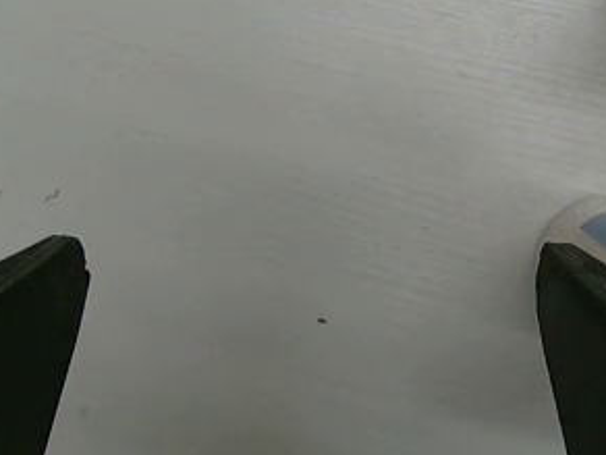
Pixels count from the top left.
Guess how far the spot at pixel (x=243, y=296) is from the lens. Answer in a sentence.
The depth is 36.0 cm.
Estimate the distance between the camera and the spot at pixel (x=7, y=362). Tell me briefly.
About 12.1 cm from the camera.
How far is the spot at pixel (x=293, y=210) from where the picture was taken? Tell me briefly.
Roughly 35.2 cm.
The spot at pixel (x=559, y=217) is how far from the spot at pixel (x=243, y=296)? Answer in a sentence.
It comes to 13.9 cm.
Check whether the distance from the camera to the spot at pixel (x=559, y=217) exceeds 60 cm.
nope
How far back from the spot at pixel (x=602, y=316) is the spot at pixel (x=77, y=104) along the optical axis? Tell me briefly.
24.6 cm behind.
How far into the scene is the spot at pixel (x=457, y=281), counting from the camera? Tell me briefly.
34.9 cm.
